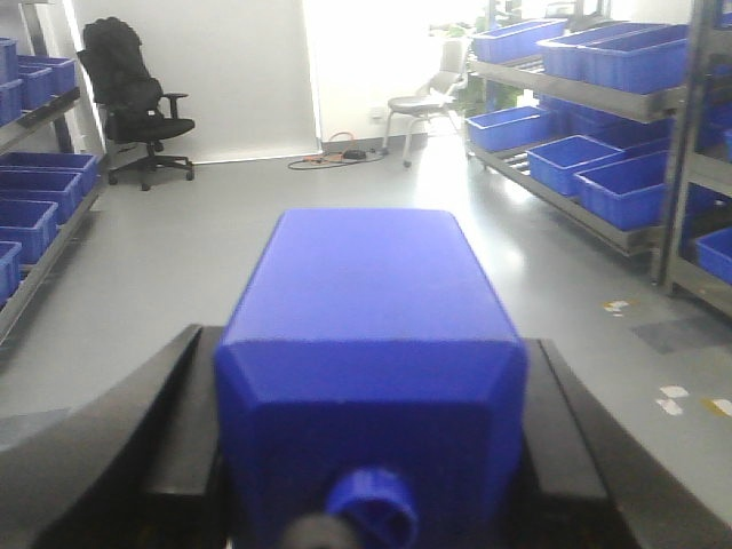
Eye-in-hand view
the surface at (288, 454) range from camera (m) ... 0.07
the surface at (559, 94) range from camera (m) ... 2.50
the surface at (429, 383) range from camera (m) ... 0.07
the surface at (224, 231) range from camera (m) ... 2.99
